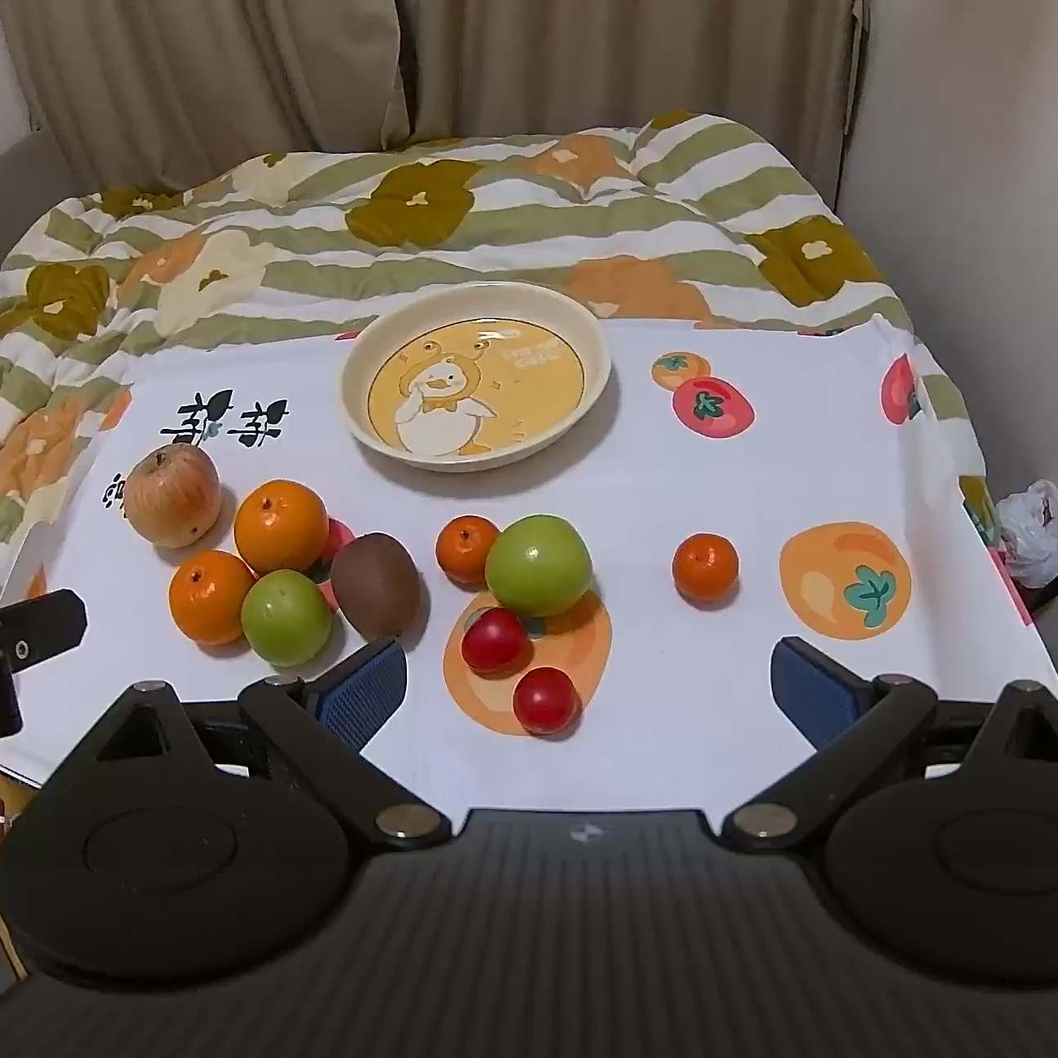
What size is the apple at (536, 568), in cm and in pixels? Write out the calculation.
Physical size ≈ 5.4 cm
Endpoints: (495, 597), (580, 539)
Size in the image = sqrt((580 - 495)^2 + (597 - 539)^2) = 103 px
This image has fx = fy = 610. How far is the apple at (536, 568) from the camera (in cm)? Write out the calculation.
Depth = focal length * physical size / size in the image = 610 * 5.4 / 103 = 32.0 cm
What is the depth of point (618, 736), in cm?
29.5
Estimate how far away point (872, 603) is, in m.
0.337
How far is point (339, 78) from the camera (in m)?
1.004
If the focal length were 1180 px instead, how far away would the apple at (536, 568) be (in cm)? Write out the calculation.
Depth = focal length * physical size / size in the image = 1180 * 5.4 / 103 = 61.9 cm
